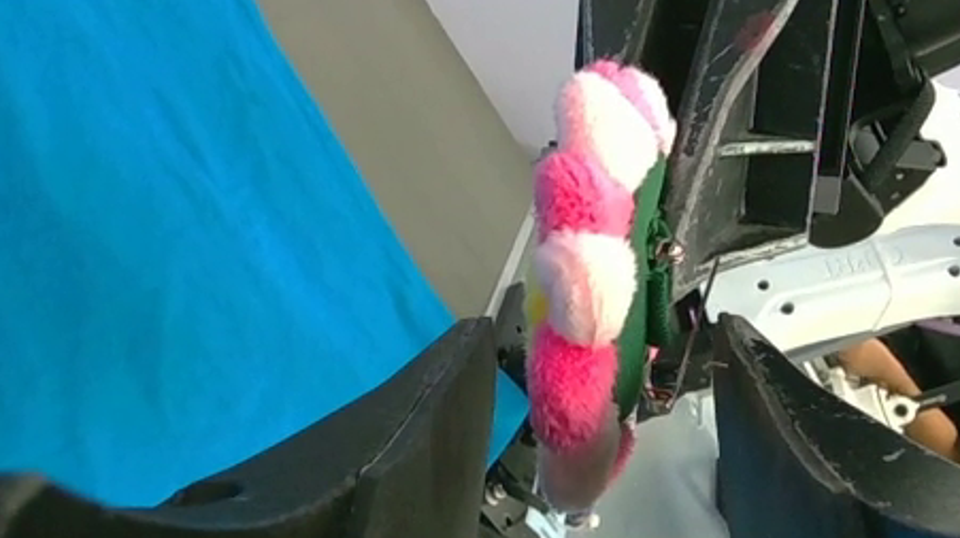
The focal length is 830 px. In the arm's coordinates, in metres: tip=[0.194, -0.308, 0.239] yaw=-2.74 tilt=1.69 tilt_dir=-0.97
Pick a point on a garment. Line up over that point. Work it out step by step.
Garment: at (75, 98)
Spot straight below the gripper: (599, 333)
Offset right in the picture ~ -0.073 m
Offset up in the picture ~ 0.194 m
Picture right, in the arm's axes = (cos(yaw), sin(yaw)) = (cos(-2.74), sin(-2.74)) = (-0.920, -0.391)
Picture up, in the arm's axes = (-sin(yaw), cos(yaw)) = (0.391, -0.920)
Move = offset right * picture right + offset up * picture up = -0.073 * (-0.920, -0.391) + 0.194 * (0.391, -0.920) = (0.143, -0.150) m
Target = tip + move = (0.194, -0.308) + (0.143, -0.150) = (0.337, -0.458) m
Length of the move = sqrt(0.143**2 + (-0.150)**2) = 0.207 m
Lined up already (within 0.02 m)? 0.207 >= 0.02, so no
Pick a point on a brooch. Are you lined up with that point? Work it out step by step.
Brooch: at (588, 249)
Spot straight below the gripper: (599, 333)
Offset right in the picture ~ -0.036 m
Offset up in the picture ~ -0.030 m, ignoring height (the point only appears above the landing spot because of the viewpoint)
Picture right, in the arm's axes = (cos(yaw), sin(yaw)) = (cos(-2.74), sin(-2.74)) = (-0.920, -0.391)
Picture up, in the arm's axes = (-sin(yaw), cos(yaw)) = (0.391, -0.920)
Move = offset right * picture right + offset up * picture up = -0.036 * (-0.920, -0.391) + (-0.030) * (0.391, -0.920) = (0.021, 0.042) m
Target = tip + move = (0.194, -0.308) + (0.021, 0.042) = (0.215, -0.266) m
Length of the move = sqrt(0.021**2 + 0.042**2) = 0.047 m
Lined up (within 0.02 m)? 0.047 >= 0.02, so no
